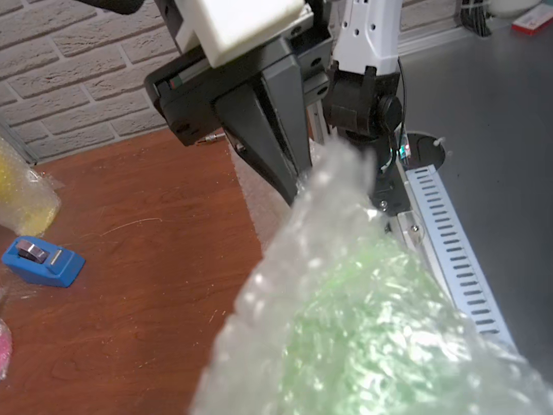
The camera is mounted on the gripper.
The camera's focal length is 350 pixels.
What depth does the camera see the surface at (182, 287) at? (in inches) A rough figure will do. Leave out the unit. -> 18
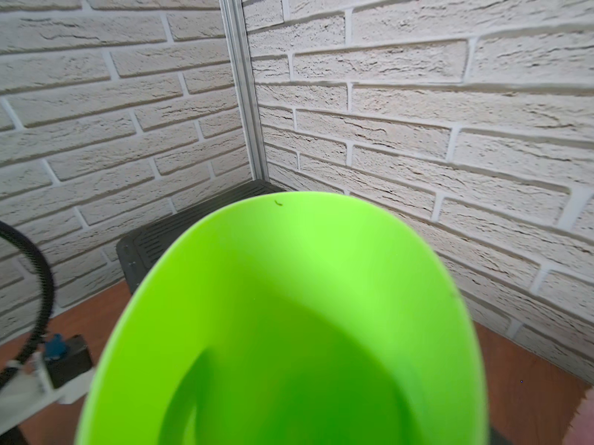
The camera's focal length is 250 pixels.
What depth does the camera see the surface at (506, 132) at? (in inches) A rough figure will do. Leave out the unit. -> 11
